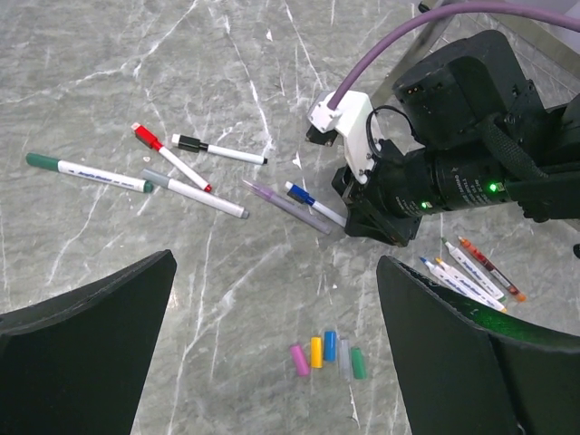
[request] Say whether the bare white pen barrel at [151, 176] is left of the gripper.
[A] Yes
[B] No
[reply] A
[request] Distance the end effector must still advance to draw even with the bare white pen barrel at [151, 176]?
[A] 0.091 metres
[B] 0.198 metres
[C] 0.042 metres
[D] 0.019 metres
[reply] B
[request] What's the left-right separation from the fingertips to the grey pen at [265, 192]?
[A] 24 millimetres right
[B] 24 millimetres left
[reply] B
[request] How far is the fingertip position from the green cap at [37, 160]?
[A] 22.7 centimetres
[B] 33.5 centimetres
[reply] B
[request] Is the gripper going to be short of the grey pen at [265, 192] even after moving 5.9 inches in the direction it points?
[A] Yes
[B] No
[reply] A
